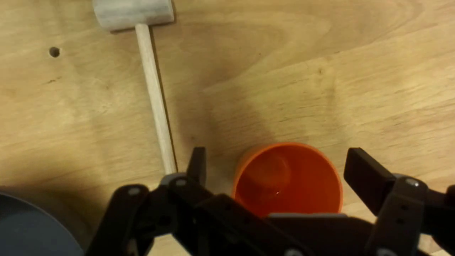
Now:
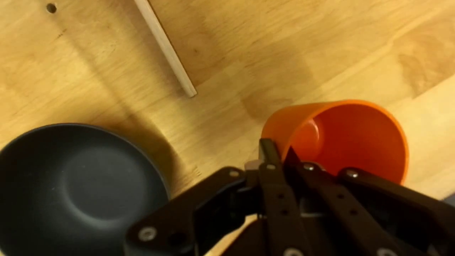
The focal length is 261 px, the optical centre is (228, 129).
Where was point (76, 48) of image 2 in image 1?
[64, 98]
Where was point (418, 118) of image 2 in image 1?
out of view
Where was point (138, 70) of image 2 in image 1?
[123, 140]
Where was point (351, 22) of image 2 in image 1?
hidden
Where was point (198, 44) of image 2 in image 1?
[198, 132]
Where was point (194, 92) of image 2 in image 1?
hidden
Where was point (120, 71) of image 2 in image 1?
[103, 136]
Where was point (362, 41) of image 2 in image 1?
hidden
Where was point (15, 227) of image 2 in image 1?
out of view
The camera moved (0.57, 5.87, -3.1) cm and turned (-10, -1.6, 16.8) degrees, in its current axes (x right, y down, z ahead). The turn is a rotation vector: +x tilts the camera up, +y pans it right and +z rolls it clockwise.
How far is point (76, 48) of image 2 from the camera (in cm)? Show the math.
Match in image 1: (64, 98)
Lens distortion: small
With the camera's turn undone = (64, 98) rotated by (10, 1.6, -16.8) degrees = (62, 101)
Parallax in y = 101 − 48 = 53 px
Pixels from centre = 101 − 129 = -28 px
Depth = (focal length × move down − pixels from centre × move ahead) ÷ parallax = (261 × 5.87 − (-28) × (-3.1)) ÷ 53 = (1532.07 − 86.8) ÷ 53 = 1445.27 ÷ 53 = 27.3 cm
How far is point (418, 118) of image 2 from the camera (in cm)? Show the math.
Match in image 1: out of view, so can't triangulate
Depth ≈ 32.1 cm
